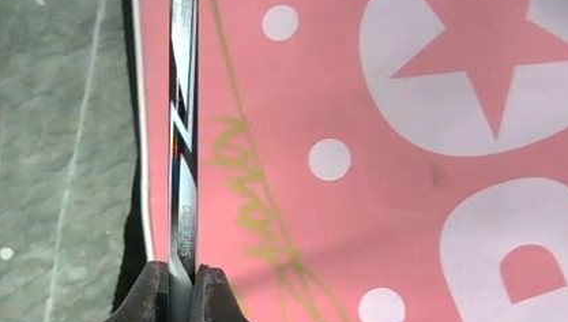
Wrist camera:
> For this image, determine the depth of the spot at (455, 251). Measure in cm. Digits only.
24.9
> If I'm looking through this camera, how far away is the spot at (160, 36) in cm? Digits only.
26.9
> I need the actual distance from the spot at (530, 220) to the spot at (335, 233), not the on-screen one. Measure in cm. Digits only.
7.7
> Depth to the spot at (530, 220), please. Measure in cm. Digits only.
24.9
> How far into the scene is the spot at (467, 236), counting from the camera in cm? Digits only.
24.9
